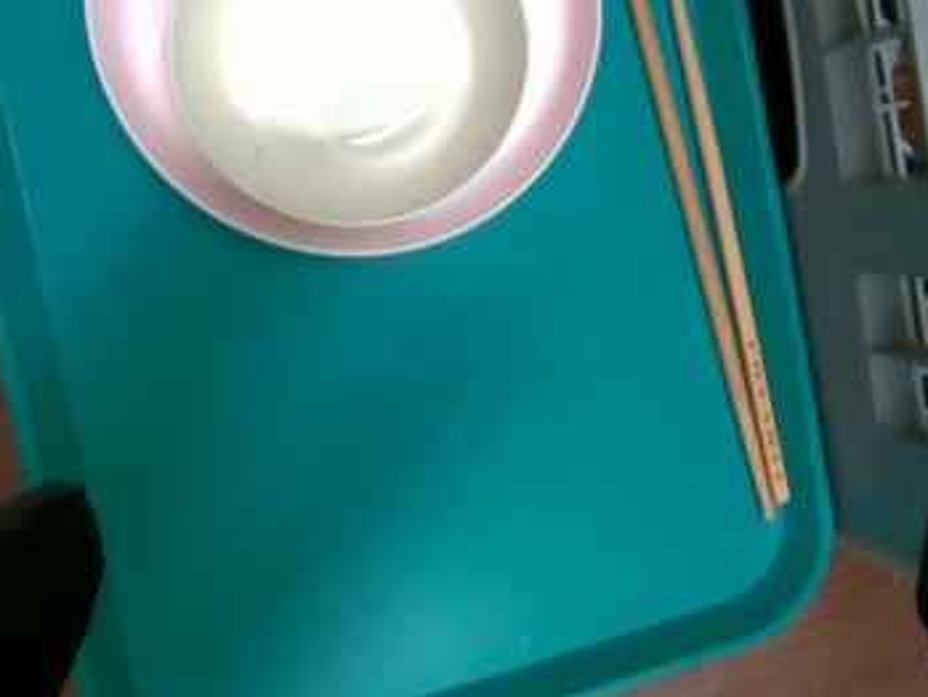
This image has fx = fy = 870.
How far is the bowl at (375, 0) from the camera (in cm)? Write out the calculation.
Actual size ≈ 18.5 cm
Opposite edges: (86, 0), (599, 0)
Size in pixels = 599 - 86 = 513 px
Distance from the camera = focal length * actual size / size in pixels = 870 * 18.5 / 513 = 31.4 cm
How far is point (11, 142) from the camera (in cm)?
31.1
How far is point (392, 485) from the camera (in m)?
0.34
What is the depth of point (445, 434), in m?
0.35
